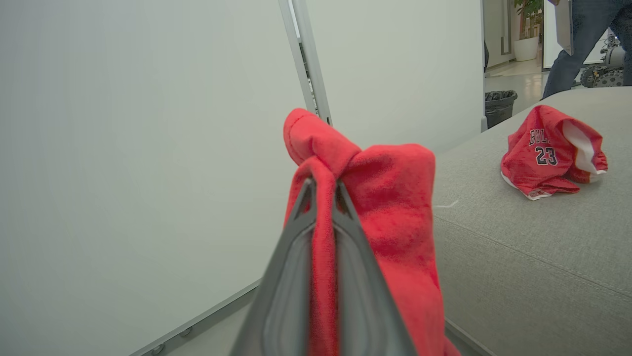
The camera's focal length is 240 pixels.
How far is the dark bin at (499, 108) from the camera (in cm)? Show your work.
Real size ≈ 15.0 cm
Edge pixels: (485, 109), (512, 108)
Apparent size = √((512 − 485)² + (109 − 108)²) = 27 px
Distance from the camera = focal length × real size / apparent size = 240 × 15.0 / 27 = 133.3 cm
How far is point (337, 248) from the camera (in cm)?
7.0
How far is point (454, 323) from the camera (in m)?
0.46
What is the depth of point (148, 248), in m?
0.60
